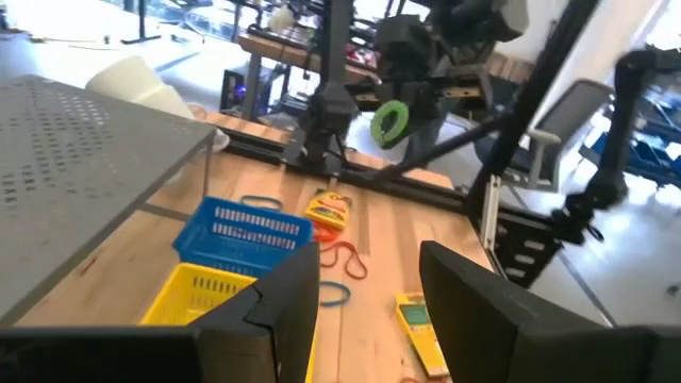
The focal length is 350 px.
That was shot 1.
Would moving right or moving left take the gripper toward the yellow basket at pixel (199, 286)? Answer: left
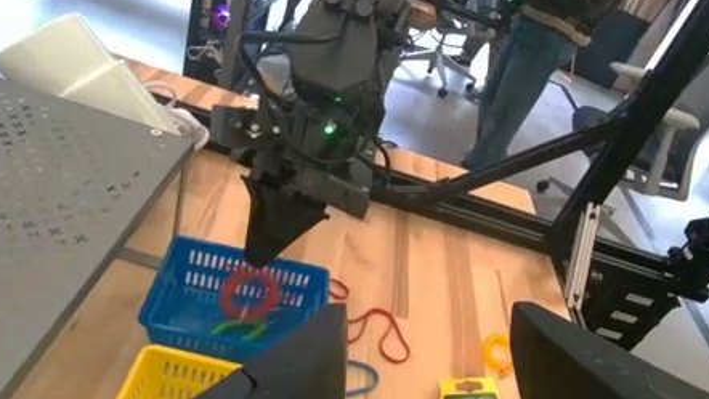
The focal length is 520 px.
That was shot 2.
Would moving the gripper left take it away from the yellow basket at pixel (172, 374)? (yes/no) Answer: no
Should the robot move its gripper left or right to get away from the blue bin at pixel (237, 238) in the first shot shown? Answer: right
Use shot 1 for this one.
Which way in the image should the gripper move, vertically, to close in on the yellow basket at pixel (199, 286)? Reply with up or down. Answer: down
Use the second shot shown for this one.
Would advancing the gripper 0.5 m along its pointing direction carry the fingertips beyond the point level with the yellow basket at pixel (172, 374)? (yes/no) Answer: yes
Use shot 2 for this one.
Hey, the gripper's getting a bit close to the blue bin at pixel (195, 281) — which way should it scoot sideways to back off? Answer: right
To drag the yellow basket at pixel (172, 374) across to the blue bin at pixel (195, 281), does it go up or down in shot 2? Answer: up
